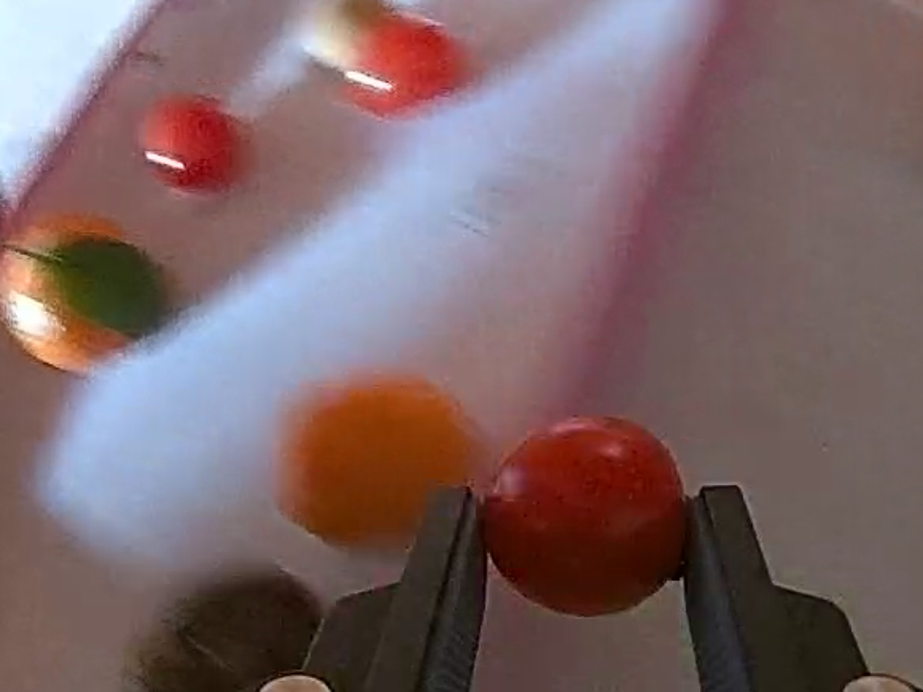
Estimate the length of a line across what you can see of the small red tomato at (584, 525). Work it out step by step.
True size ≈ 2.5 cm
Opposite edges: (584, 417), (584, 616)
Size in pixels = 616 − 417 = 199 px
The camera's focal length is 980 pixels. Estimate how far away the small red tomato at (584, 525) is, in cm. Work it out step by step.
Depth = focal length × true size / size in pixels = 980 × 2.5 / 199 = 12.3 cm
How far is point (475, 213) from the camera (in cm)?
24.0
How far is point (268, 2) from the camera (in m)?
0.317
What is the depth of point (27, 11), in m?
0.391
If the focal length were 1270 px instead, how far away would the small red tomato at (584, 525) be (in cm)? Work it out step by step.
Depth = focal length × true size / size in pixels = 1270 × 2.5 / 199 = 16.0 cm
